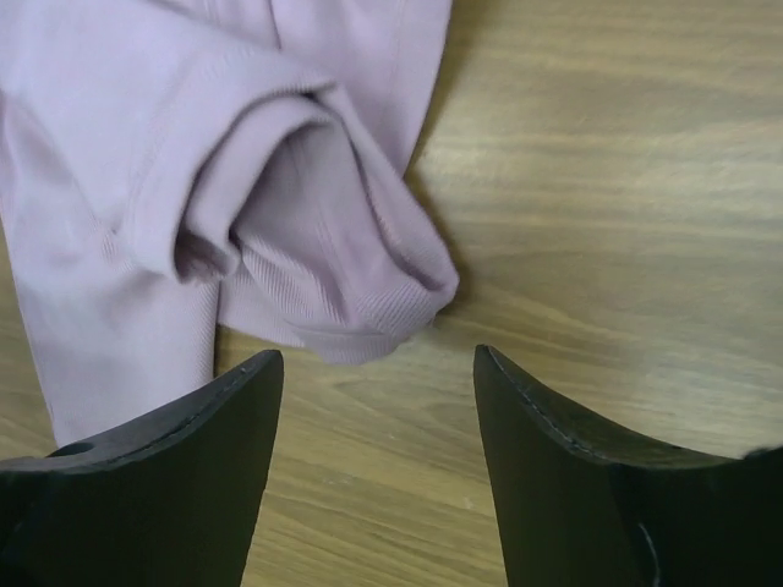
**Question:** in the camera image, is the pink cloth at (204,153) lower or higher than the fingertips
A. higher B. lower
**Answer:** A

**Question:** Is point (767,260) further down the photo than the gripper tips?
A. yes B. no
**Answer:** B

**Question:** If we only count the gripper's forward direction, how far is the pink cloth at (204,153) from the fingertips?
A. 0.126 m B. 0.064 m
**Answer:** B

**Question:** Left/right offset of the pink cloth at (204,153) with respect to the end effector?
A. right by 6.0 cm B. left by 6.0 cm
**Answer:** B

